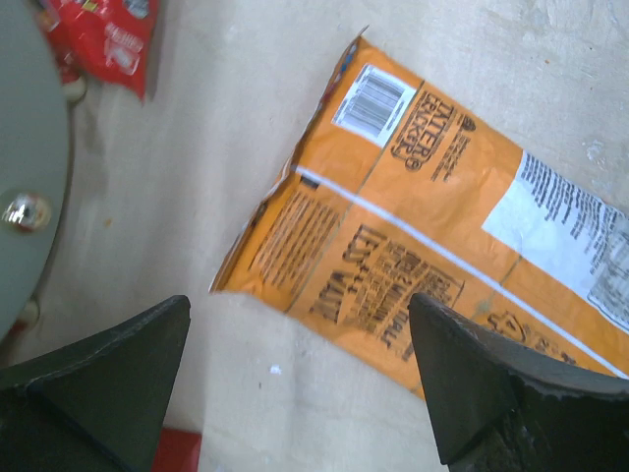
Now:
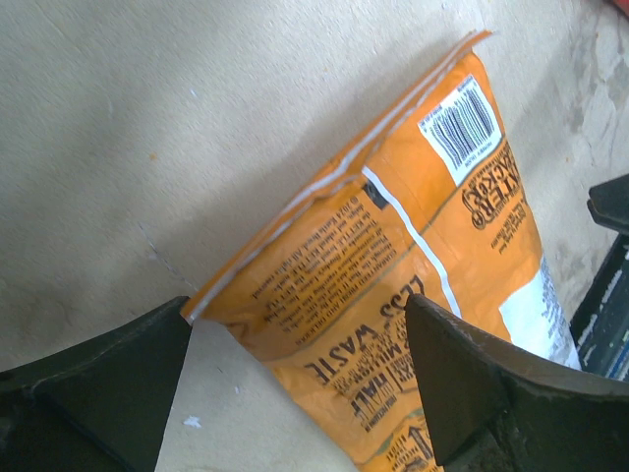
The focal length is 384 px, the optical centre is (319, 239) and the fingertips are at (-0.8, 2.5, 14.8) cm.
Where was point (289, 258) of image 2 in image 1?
[262, 242]
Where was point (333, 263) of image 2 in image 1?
[291, 236]
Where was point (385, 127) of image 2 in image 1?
[304, 135]
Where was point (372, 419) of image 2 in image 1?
[407, 350]
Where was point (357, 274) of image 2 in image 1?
[315, 238]
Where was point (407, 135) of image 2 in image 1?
[324, 132]
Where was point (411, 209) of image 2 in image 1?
[341, 181]
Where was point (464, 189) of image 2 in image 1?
[392, 146]
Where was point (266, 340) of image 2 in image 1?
[272, 297]
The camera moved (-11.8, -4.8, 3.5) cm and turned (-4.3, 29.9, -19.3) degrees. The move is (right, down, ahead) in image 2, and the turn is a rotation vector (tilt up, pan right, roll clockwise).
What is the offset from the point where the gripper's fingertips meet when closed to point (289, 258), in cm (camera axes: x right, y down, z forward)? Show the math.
Match in image 1: (262, 242)
Lens distortion: small
With the camera's turn undone = (262, 242) rotated by (4.3, -29.9, 19.3) degrees = (28, 146)
Parallax in x = 28 − 289 = -261 px
Pixels from centre = 28 − 319 = -291 px
Depth = (focal length × move right − pixels from centre × move ahead) / parallax = (384 × (-11.8) − (-291) × 3.5) / (-261) = (-4531.2 − (-1018.5)) / (-261) = -3512.7 / (-261) = 13.5 cm
Right of the camera = (x − centre x) × depth / focal length = (289 − 319) × 13.5 / 384 = -1.1 cm
Down from the camera = (y − centre y) × depth / focal length = (258 − 239) × 13.5 / 384 = 0.7 cm
Offset = (right, down, depth) − fingertips = (-1.1, 0.7, 13.5) − (-0.8, 2.5, 14.8) = (-0.3, -1.8, -1.3) cm
If I closed now, would that point be between the fingertips? no
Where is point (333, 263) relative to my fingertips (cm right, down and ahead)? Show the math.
Match in image 1: (291, 236)
Lens distortion: small
With the camera's turn undone = (291, 236) rotated by (4.3, -29.9, 19.3) degrees = (72, 154)
Parallax in x = 72 − 333 = -261 px
Pixels from centre = 72 − 319 = -247 px
Depth = (focal length × move right − pixels from centre × move ahead) / parallax = (384 × (-11.8) − (-247) × 3.5) / (-261) = (-4531.2 − (-864.5)) / (-261) = -3666.7 / (-261) = 14.0 cm
Right of the camera = (x − centre x) × depth / focal length = (333 − 319) × 14.0 / 384 = 0.5 cm
Down from the camera = (y − centre y) × depth / focal length = (263 − 239) × 14.0 / 384 = 0.9 cm
Offset = (right, down, depth) − fingertips = (0.5, 0.9, 14.0) − (-0.8, 2.5, 14.8) = (1.3, -1.6, -0.8) cm
If I closed now, would that point be between the fingertips? maybe
